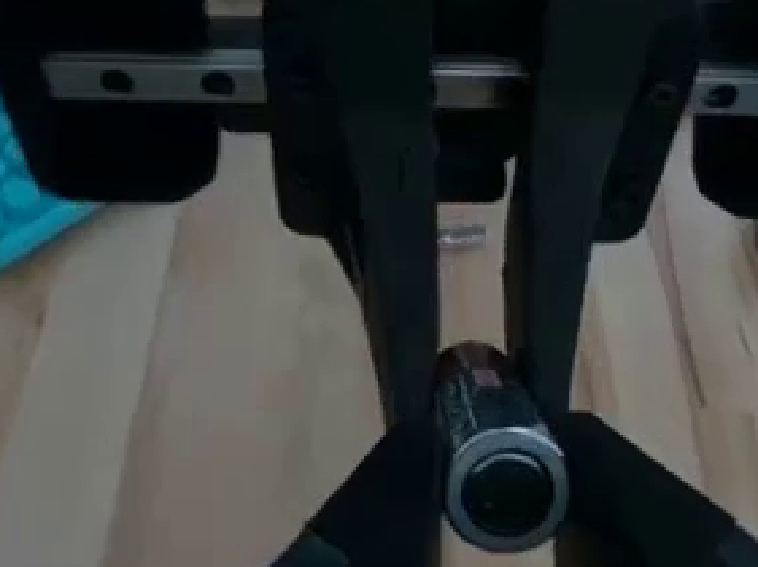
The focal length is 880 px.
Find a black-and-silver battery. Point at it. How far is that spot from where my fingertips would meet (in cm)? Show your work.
Where the fingertips would meet: pixel (481, 448), depth: about 10.9 cm
Black-and-silver battery: pixel (508, 487), depth: about 9.1 cm
Ahead = object depth - fingertip depth = 9.1 - 10.9 = -1.8 cm
Right of the fingertips: about 0.1 cm
Down from the fingertips: about 0.1 cm
Distance = sqrt(ahead^2 + right^2 + down^2) = sqrt((-1.8)^2 + 0.1^2 + 0.1^2) = 1.8 cm
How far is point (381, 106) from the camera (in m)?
0.15
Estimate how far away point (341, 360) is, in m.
0.41
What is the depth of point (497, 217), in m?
0.50
